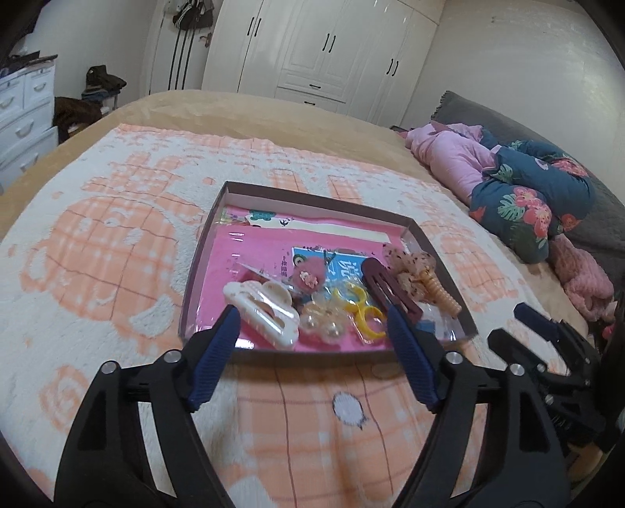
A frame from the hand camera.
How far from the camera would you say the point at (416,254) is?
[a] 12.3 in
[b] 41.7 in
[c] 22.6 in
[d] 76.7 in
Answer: [a] 12.3 in
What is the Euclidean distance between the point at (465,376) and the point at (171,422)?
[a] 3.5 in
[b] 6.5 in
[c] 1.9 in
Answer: [a] 3.5 in
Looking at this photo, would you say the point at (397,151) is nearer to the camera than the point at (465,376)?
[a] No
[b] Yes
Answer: [a] No
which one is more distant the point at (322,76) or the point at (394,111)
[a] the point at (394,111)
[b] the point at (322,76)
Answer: [a] the point at (394,111)
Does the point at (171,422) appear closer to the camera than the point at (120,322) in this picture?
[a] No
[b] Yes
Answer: [b] Yes
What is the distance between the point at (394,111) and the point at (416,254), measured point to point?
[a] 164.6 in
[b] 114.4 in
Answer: [b] 114.4 in
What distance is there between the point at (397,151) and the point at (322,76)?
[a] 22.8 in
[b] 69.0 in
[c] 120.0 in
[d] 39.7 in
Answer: [b] 69.0 in
